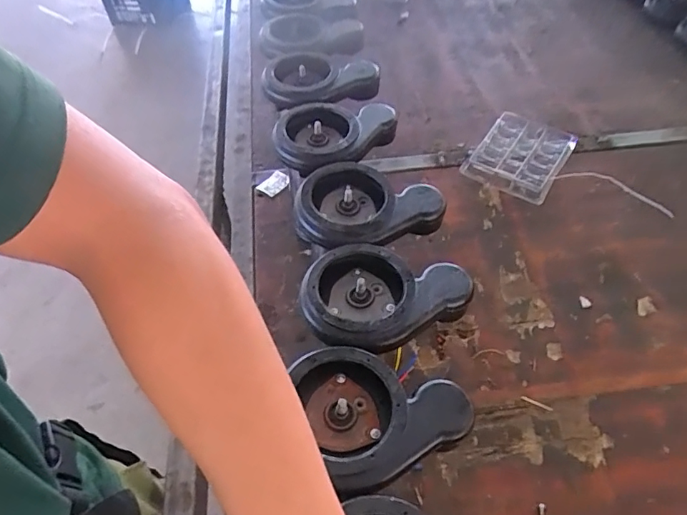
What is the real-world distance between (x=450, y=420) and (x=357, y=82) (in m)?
0.513

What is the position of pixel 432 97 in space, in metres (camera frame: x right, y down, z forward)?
(0.178, -0.320, 0.990)

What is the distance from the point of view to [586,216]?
81.0 cm

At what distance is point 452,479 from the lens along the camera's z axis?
55.9 centimetres

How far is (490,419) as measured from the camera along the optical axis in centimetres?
60.5

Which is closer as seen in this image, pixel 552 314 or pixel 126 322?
pixel 126 322

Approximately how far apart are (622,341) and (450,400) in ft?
1.192

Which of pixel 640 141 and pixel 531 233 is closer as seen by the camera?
pixel 531 233

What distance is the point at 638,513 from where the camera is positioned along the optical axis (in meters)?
0.539

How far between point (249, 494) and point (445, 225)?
613 millimetres

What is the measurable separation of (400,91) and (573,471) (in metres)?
0.749

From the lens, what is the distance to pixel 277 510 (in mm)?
238

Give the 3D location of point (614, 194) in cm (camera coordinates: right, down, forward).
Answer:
(45.6, -10.6, 83.7)

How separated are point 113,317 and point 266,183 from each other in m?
0.615

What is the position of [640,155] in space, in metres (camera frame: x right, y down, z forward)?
(0.532, -0.183, 0.892)

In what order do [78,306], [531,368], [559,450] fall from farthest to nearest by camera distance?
1. [78,306]
2. [531,368]
3. [559,450]

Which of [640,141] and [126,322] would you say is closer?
[126,322]

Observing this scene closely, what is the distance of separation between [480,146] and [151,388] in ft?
2.510

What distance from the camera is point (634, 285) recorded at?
73.0 centimetres

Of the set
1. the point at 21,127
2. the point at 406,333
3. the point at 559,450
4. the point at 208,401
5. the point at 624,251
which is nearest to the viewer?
the point at 21,127

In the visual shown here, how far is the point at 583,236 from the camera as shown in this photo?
2.564 feet

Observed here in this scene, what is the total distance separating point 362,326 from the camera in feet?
1.520

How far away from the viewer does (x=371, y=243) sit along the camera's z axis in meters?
0.535
